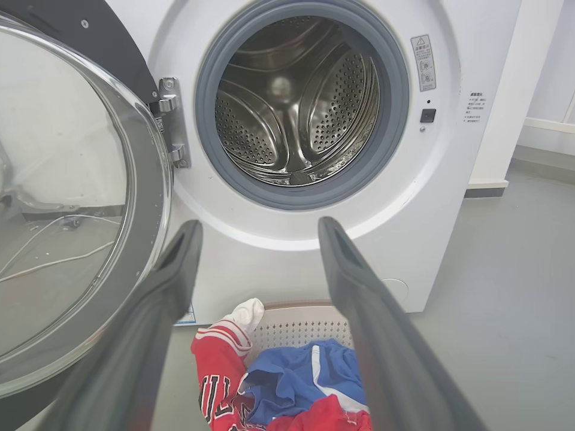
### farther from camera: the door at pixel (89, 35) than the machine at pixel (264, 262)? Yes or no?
no

